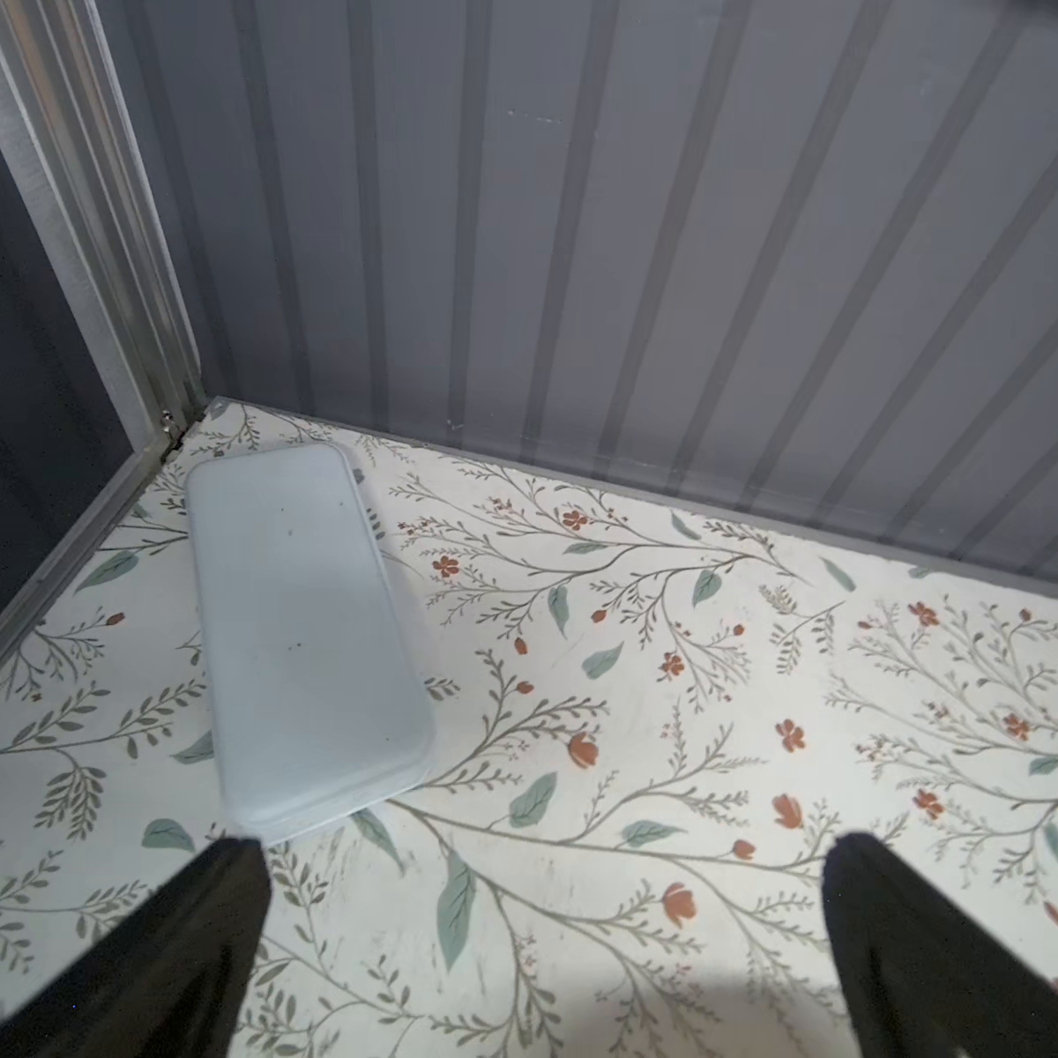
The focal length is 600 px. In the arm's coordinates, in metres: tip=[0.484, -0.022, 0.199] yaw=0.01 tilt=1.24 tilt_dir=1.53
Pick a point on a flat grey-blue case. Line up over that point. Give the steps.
Flat grey-blue case: pixel (304, 641)
Spot straight below the gripper: (474, 1020)
Offset right in the picture ≈ -0.089 m
Offset up in the picture ≈ 0.127 m
Picture right, in the arm's axes = (cos(yaw), sin(yaw)) = (cos(0.01), sin(0.01)) = (1.000, 0.010)
Picture up, in the arm's axes = (-sin(yaw), cos(yaw)) = (-0.010, 1.000)
Move = offset right * picture right + offset up * picture up = -0.089 * (1.000, 0.010) + 0.127 * (-0.010, 1.000) = (-0.090, 0.126) m
Goal = tip + move = (0.484, -0.022) + (-0.090, 0.126) = (0.394, 0.104) m
Distance to move = sqrt((-0.090)^2 + 0.126^2) = 0.155 m
Lined up before moving (within 0.02 m)? 0.155 >= 0.02, so no
